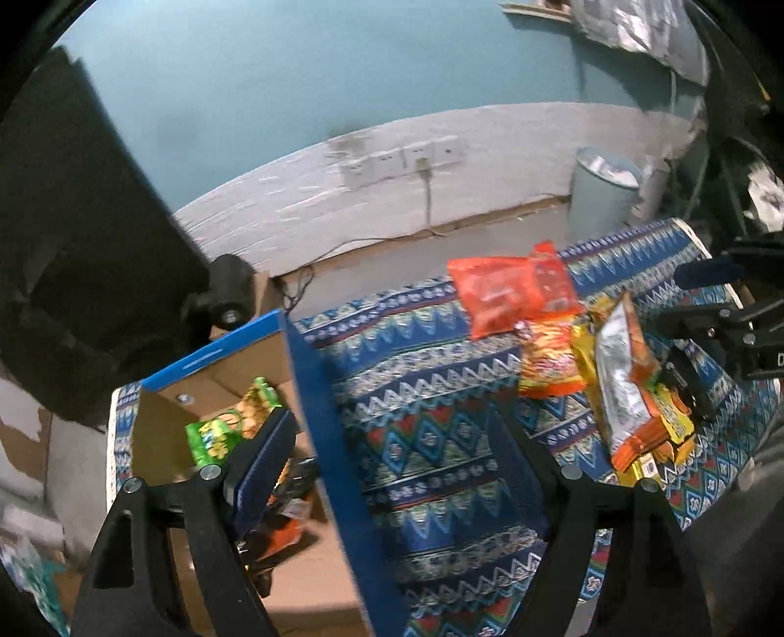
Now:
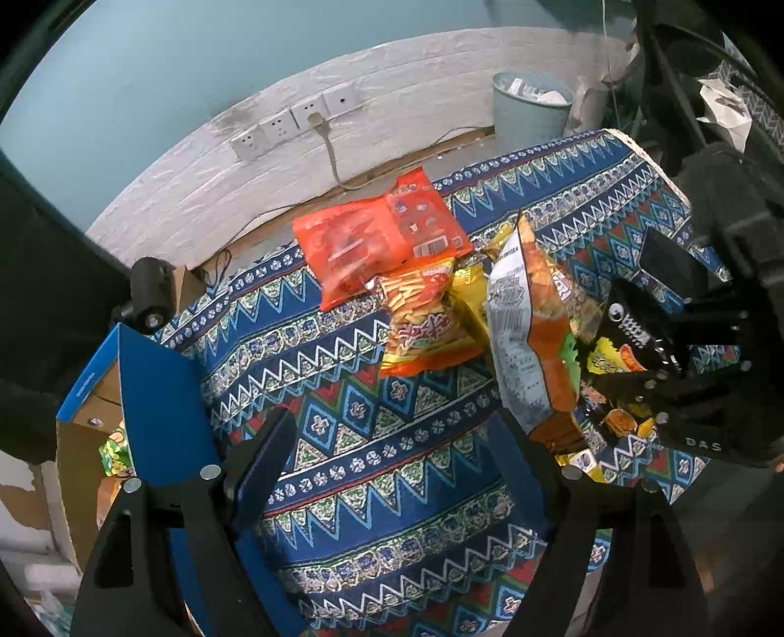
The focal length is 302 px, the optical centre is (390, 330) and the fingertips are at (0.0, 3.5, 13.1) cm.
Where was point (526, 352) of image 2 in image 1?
[630, 383]
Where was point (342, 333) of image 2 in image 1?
[486, 360]
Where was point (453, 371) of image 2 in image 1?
[563, 399]
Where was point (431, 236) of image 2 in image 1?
[557, 296]
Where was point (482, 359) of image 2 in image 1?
[583, 393]
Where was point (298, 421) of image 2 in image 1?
[447, 425]
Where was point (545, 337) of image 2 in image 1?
[639, 376]
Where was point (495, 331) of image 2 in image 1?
[607, 370]
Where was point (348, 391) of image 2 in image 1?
[489, 406]
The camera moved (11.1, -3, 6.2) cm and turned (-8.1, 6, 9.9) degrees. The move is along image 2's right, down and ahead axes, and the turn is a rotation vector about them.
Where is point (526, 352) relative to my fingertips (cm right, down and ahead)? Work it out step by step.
In image 1: (630, 383)
Lens distortion: too large to triangulate
Depth by eye ≈ 15.6 cm
Right of the camera ≈ 7.6 cm
Down from the camera ≈ 1.2 cm
Offset = (right, down, depth) - fingertips = (7.6, 1.2, 15.6) - (0.0, 3.5, 13.1) = (7.6, -2.3, 2.5) cm
Is that point where the fingertips would close? no
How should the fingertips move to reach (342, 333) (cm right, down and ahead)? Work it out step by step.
In image 1: (486, 360)
Lens distortion: small
Corrected for the turn = (486, 360) rotated by (8.1, -6, -9.9) degrees = (452, 303)
Disparity in x = 452 - 342 = 110 px
Pixels from centre = 452 - 390 = 62 px
Depth = (focal length × move right - pixels from centre × move ahead) / disparity = (302 × 11.1 - 62 × 6.2) / 110 = (3352.2 - 384.4) / 110 = 2967.8 / 110 = 27.0 cm
Right of the camera = (x - centre x) × depth / focal length = (342 - 390) × 27.0 / 302 = -4.3 cm
Down from the camera = (y - centre y) × depth / focal length = (333 - 330) × 27.0 / 302 = 0.3 cm
Offset = (right, down, depth) - fingertips = (-4.3, 0.3, 27.0) - (0.0, 3.5, 13.1) = (-4.3, -3.2, 13.9) cm
Is that point where the fingertips would close? no
